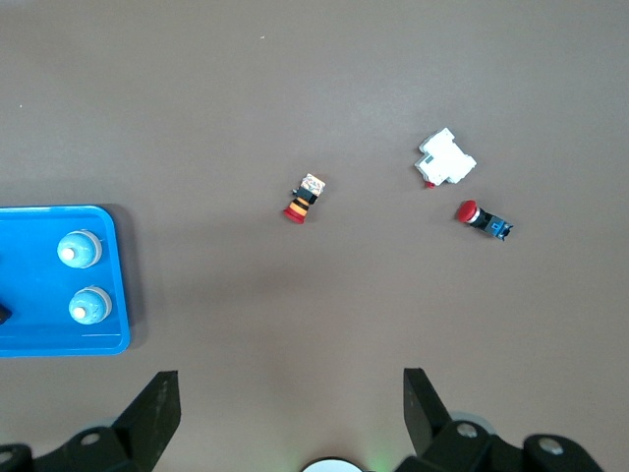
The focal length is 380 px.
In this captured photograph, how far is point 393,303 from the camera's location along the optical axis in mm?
655

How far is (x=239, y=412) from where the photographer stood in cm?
71.1

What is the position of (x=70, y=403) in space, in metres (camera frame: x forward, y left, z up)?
(0.721, 0.472, -0.318)

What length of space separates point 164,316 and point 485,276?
1.841 ft

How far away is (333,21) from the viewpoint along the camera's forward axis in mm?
567

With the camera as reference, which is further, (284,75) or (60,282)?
(60,282)

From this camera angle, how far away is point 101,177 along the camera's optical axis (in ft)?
2.06

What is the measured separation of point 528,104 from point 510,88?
0.125 ft

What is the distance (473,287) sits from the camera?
64.4 centimetres

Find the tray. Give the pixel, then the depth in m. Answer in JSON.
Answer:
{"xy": [29, 284], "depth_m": 0.671}

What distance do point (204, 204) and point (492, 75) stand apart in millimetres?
496

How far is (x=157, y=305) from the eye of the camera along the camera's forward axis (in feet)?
2.20

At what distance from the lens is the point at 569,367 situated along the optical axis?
0.67m

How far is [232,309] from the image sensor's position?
66.8 centimetres

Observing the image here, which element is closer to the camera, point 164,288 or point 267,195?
point 267,195

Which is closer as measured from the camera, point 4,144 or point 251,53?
point 251,53

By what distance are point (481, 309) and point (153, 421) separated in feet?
2.06

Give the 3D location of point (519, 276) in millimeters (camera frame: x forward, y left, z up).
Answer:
(637, -341, -66)
